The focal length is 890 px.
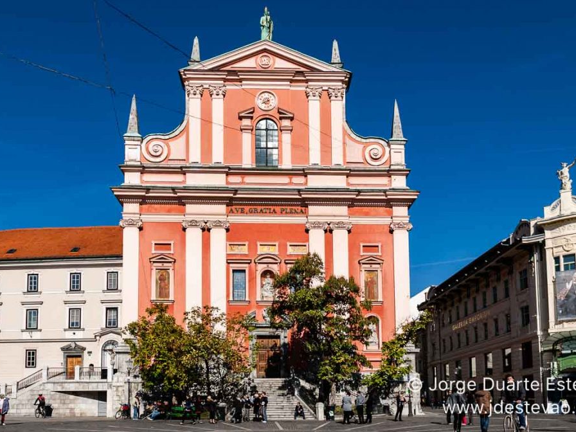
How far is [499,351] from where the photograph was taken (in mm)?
60089

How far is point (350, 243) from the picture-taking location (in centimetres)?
5149

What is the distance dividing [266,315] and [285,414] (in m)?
6.66

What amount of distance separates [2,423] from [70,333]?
24937 mm

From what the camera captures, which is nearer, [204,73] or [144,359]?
[144,359]

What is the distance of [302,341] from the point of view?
46650mm

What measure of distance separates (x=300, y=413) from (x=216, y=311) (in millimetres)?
8319

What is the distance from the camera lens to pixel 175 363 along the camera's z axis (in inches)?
1671

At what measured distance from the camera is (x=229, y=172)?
170 feet

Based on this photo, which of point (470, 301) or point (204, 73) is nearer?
point (204, 73)

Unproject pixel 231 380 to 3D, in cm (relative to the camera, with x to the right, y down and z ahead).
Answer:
(-279, 818, 4395)

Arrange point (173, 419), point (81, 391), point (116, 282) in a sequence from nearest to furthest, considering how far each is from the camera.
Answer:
point (173, 419) < point (81, 391) < point (116, 282)

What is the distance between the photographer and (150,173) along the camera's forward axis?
5174cm

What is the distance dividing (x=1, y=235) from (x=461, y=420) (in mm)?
50963

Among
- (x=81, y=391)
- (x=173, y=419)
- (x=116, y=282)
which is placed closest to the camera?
(x=173, y=419)

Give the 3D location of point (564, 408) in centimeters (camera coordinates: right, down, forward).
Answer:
(1527, 1062, 4864)

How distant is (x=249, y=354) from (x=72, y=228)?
90.7 ft

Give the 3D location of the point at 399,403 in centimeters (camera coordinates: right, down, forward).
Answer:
(500, 840, 3962)

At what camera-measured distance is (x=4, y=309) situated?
64.5 metres

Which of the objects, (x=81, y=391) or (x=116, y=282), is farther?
(x=116, y=282)

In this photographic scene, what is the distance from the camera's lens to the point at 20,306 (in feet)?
212

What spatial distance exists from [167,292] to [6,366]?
1951cm

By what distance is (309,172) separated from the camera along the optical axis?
51.8 m
